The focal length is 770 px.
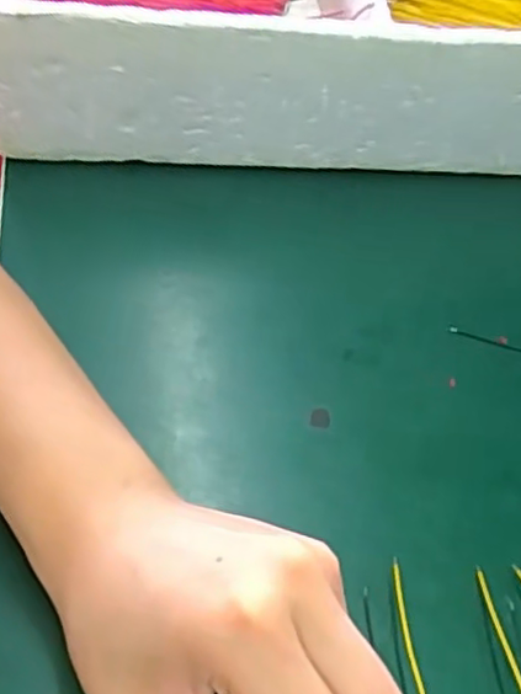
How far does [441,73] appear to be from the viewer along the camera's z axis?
14.69 inches

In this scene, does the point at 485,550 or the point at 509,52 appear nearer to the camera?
the point at 485,550

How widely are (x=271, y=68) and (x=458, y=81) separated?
3.60 inches

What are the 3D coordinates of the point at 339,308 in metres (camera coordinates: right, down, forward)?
(0.036, -0.017, 0.357)

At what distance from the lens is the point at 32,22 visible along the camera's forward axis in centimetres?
33.6

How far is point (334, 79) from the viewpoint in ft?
1.215

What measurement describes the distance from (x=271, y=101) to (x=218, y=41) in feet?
0.138

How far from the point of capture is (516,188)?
42.8cm

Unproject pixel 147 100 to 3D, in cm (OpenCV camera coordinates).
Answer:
(-5.3, -11.5, 36.8)

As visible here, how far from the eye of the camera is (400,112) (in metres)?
0.388

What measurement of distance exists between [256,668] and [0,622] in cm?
10.1

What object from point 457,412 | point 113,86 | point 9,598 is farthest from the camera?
point 113,86

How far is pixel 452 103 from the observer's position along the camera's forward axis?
1.270 ft

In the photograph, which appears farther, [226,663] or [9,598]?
[9,598]

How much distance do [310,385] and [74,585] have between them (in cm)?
14.0

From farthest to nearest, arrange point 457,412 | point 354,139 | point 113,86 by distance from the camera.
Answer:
point 354,139 > point 113,86 > point 457,412

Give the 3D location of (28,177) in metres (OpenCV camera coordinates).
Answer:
(-0.117, -0.085, 0.393)

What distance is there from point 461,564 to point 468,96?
0.229 meters

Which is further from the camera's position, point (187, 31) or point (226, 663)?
point (187, 31)

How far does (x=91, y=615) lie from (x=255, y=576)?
2.08 inches

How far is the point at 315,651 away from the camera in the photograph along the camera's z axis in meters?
0.189

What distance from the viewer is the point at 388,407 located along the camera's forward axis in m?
0.322

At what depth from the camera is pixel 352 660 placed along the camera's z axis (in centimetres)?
19.2
